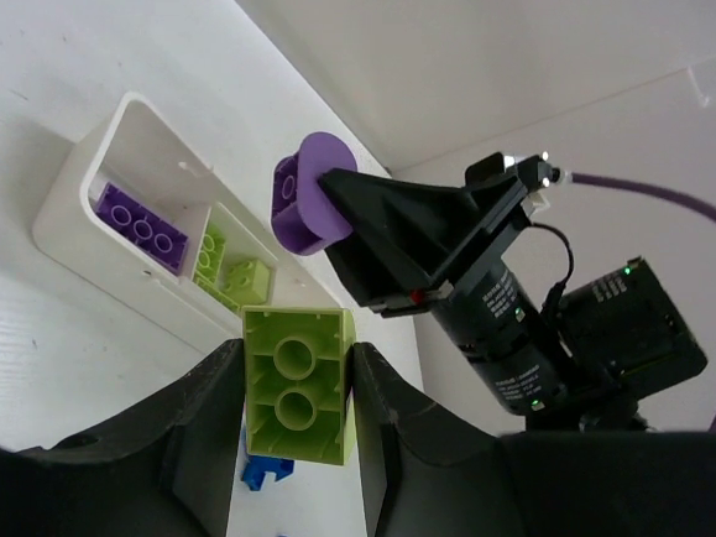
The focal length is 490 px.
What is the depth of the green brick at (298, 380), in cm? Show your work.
Real span ≈ 4.5 cm
Opposite edges: (298, 308), (298, 459)
Apparent span = 459 − 308 = 151 px
Distance from the camera = focal length × real span / apparent span = 490 × 4.5 / 151 = 14.6 cm
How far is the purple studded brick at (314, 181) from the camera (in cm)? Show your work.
Real span ≈ 6.6 cm
Opposite edges: (309, 253), (318, 133)
Apparent span = √((318 − 309)² + (253 − 133)²) = 120 px
Distance from the camera = focal length × real span / apparent span = 490 × 6.6 / 120 = 26.9 cm
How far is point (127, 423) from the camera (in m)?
0.083
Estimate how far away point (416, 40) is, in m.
0.657
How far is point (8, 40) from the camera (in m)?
0.282
